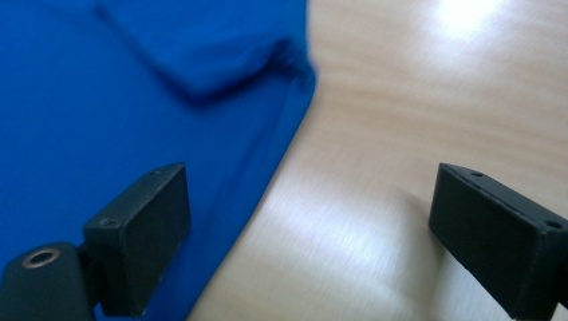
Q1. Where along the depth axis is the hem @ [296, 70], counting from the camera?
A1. Estimated at 139 millimeters.

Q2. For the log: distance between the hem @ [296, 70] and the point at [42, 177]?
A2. Best guess: 118 millimeters.

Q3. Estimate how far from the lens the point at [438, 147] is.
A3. 129 millimeters, roughly.

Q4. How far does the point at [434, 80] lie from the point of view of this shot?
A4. Somewhere near 145 millimeters.

